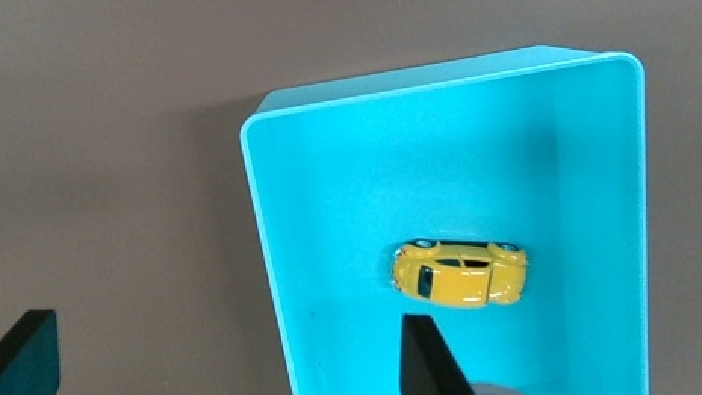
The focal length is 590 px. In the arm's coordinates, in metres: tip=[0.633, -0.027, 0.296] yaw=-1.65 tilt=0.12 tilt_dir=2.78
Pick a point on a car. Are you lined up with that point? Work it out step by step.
Car: at (460, 273)
Where the gripper would land: (264, 126)
Error right in the picture ~ 0.147 m
Error up in the picture ~ -0.127 m
Picture right, in the arm's axes = (cos(yaw), sin(yaw)) = (cos(-1.65), sin(-1.65)) = (-0.079, -0.997)
Picture up, in the arm's axes = (-sin(yaw), cos(yaw)) = (0.997, -0.079)
Move = error right * picture right + error up * picture up = 0.147 * (-0.079, -0.997) + (-0.127) * (0.997, -0.079) = (-0.138, -0.137) m
Target = tip + move = (0.633, -0.027) + (-0.138, -0.137) = (0.495, -0.164) m
Length of the move = sqrt((-0.138)**2 + (-0.137)**2) = 0.194 m
Lined up (within 0.02 m)? 0.194 >= 0.02, so no
